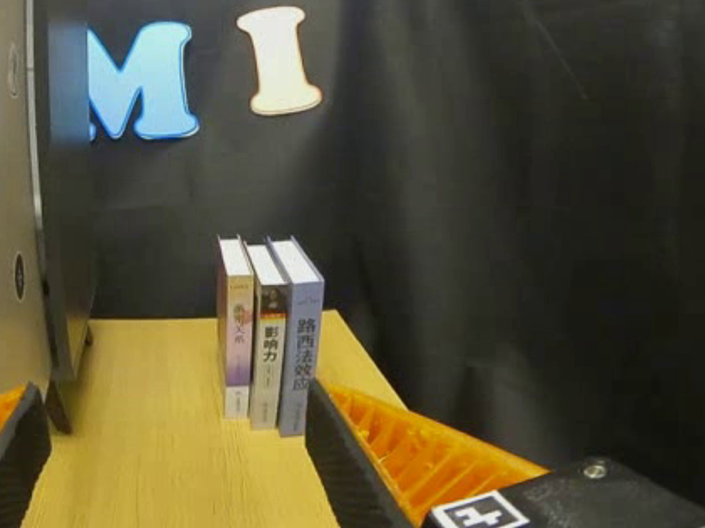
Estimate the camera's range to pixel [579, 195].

28.8 inches

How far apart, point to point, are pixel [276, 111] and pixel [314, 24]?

9.2 inches

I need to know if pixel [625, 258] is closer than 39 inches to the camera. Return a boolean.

true

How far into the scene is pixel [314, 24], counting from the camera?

40.4 inches

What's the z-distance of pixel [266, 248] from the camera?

25.1 inches

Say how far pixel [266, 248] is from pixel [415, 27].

26.9 inches

